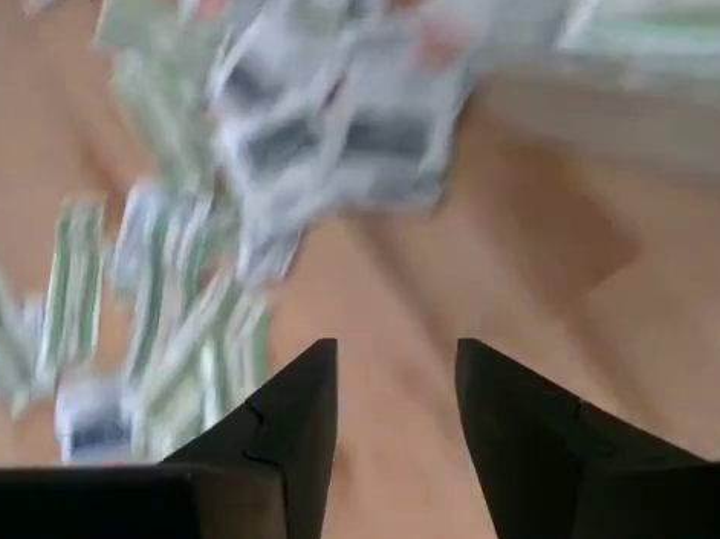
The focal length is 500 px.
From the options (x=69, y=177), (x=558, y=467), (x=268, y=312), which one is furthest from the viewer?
(x=69, y=177)

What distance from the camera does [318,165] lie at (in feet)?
0.721

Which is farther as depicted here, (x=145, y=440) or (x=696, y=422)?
(x=145, y=440)

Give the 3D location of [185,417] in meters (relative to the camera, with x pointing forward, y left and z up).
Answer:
(0.231, 0.083, -0.070)

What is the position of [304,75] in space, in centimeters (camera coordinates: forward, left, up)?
(22.6, 2.5, 8.9)

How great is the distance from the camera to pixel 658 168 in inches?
7.27

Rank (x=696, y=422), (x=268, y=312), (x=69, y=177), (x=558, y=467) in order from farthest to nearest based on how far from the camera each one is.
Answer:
(x=69, y=177)
(x=268, y=312)
(x=696, y=422)
(x=558, y=467)

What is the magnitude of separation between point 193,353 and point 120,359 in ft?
0.146

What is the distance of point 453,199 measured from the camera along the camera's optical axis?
0.207m

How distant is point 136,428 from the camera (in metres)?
0.238

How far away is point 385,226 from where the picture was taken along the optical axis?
21.4cm

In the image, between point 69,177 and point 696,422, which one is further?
point 69,177

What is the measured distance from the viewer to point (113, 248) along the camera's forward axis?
25.3 cm

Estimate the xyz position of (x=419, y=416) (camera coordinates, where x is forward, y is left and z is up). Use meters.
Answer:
(0.201, -0.024, -0.060)

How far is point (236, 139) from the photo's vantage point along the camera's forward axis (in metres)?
0.231

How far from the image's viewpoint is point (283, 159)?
22.5cm

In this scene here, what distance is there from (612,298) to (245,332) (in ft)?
0.509

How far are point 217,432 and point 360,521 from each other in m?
0.164

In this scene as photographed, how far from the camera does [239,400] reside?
0.737 feet

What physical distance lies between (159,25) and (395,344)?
0.206 meters

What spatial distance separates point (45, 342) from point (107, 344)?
0.134 ft

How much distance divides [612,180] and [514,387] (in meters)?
0.142

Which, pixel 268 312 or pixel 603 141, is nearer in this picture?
pixel 603 141
